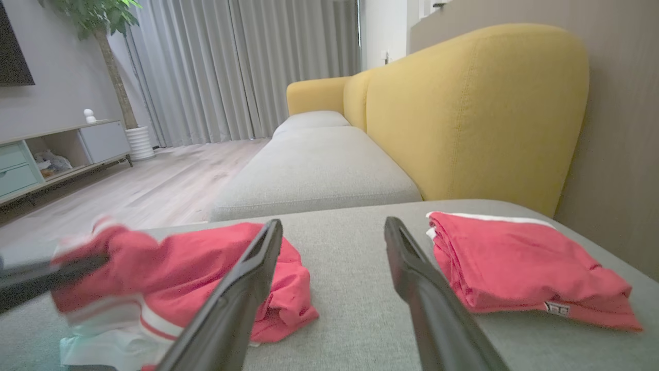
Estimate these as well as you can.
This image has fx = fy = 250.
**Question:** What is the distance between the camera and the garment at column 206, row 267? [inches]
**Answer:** around 8.4in

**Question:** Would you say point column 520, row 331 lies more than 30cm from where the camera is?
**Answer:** no

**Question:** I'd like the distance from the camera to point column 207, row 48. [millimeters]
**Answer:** around 3156mm

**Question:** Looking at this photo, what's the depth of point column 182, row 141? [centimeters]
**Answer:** around 356.3cm

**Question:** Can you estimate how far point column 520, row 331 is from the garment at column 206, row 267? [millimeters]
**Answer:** around 272mm

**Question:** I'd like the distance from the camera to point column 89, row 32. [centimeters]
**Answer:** around 251.0cm

